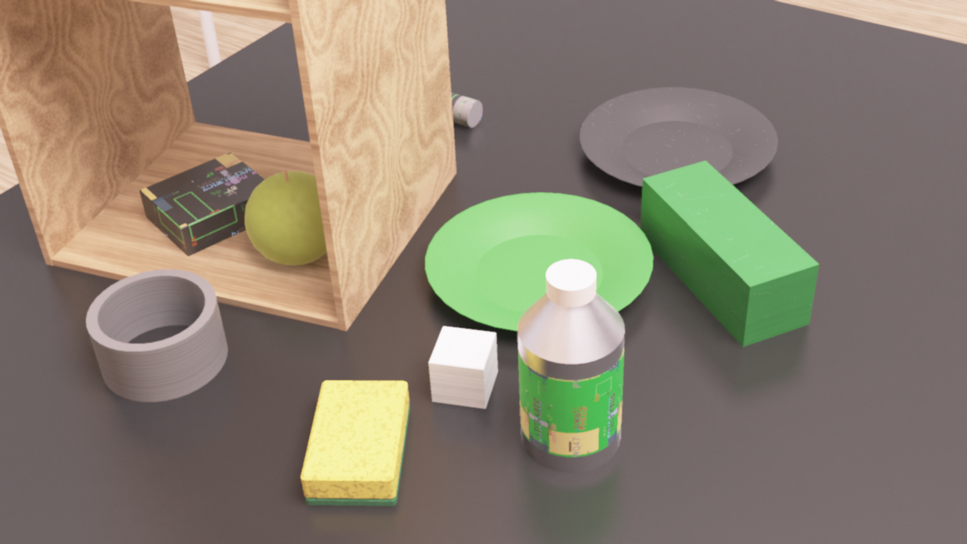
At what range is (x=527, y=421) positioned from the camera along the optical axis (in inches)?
30.70

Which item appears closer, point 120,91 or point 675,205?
point 675,205

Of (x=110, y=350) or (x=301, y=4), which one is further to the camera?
(x=110, y=350)

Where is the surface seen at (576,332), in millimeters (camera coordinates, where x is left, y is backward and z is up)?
(-56, -726, -36)

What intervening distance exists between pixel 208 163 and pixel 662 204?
0.389 m

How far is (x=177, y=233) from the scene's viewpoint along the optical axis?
38.33 inches

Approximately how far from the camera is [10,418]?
0.848 metres

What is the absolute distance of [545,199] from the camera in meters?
1.001

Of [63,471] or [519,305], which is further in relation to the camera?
[519,305]

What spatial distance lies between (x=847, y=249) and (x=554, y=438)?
33.3 cm

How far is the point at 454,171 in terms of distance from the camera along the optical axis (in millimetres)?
1065

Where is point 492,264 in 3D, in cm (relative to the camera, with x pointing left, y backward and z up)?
(-0.7, -95.8, 0.6)

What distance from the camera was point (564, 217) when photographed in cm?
99.1

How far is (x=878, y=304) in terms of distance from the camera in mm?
905

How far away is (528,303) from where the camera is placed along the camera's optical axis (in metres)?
0.917

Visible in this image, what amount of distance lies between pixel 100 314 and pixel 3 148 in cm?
187.8

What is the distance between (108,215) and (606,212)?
42.3cm

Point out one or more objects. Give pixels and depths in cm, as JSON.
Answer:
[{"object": "cube", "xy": [463, 367], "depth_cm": 81.5}, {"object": "sponge", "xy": [356, 443], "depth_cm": 77.8}]
